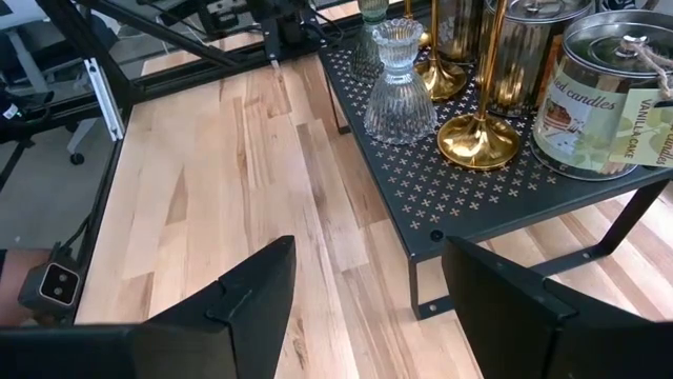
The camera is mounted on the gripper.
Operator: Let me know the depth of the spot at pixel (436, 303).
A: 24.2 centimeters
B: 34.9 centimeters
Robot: B
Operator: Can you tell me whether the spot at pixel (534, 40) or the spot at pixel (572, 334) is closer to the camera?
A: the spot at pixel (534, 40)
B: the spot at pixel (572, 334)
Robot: B
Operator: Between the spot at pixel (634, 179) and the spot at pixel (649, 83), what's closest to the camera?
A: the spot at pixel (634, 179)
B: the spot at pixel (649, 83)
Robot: B
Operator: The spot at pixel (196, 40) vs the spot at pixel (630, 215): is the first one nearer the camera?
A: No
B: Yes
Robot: A
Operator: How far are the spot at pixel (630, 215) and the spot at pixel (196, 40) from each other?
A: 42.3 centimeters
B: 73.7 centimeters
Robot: B
